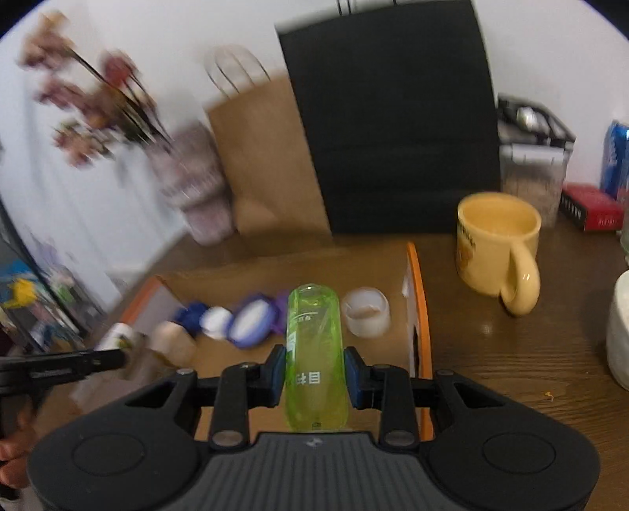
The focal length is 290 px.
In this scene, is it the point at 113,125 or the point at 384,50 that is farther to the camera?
the point at 113,125

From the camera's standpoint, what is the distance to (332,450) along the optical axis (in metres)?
0.053

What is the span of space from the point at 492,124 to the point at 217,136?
45.3cm

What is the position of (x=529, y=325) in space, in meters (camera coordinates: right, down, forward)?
(0.211, 0.041, 0.231)

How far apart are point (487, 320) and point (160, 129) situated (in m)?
0.595

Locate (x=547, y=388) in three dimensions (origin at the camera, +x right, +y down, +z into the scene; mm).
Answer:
(197, 90, 179)

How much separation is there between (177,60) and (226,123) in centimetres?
20.3

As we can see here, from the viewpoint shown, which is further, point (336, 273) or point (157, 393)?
point (336, 273)

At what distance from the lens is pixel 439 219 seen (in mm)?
368

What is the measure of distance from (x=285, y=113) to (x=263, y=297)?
10.88 inches

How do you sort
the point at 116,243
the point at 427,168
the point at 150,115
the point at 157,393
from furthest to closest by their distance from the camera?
the point at 116,243 → the point at 150,115 → the point at 427,168 → the point at 157,393

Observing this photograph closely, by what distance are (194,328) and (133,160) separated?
580 mm

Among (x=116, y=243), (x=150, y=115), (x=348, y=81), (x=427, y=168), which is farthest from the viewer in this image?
(x=116, y=243)

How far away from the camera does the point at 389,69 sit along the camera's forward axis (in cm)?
26.4

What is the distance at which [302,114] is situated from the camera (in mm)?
342

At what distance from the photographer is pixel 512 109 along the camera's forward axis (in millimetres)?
260

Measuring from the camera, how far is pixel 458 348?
0.244 metres

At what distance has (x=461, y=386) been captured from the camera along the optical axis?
0.080 metres

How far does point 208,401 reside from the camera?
90 mm

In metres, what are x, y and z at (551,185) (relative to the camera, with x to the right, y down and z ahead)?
(0.314, -0.131, 0.279)

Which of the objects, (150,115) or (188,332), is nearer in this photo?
(188,332)

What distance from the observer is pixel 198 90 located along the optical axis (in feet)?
1.471

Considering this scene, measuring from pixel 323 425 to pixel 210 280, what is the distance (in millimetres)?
278
